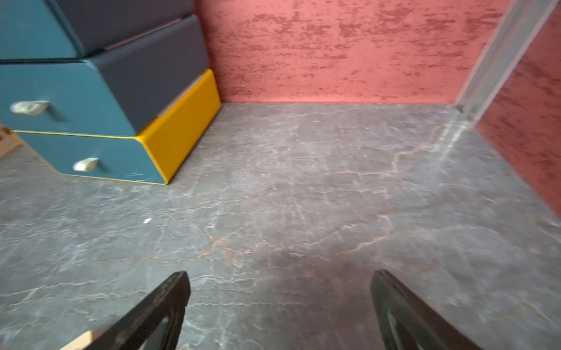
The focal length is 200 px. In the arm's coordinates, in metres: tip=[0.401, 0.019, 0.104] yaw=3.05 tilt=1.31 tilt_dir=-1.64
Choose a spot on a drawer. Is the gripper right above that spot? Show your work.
Drawer: at (76, 100)
Spot straight below the gripper: (286, 331)
Offset right in the image: about -0.198 m
Offset up in the image: about 0.147 m
Image right, in the arm's axes = (cos(yaw), sin(yaw)) = (cos(3.05), sin(3.05)) = (-0.996, 0.091)
Image up, in the arm's axes = (-sin(yaw), cos(yaw)) = (-0.091, -0.996)
Move = offset right * image right + offset up * image up = -0.198 * (-0.996, 0.091) + 0.147 * (-0.091, -0.996) = (0.184, -0.164) m
New position = tip + move = (0.401, 0.019) + (0.184, -0.164) = (0.585, -0.145) m
Distance to move = sqrt(0.184^2 + (-0.164)^2) = 0.246 m
Lined up (within 0.02 m)? 0.246 >= 0.02, so no
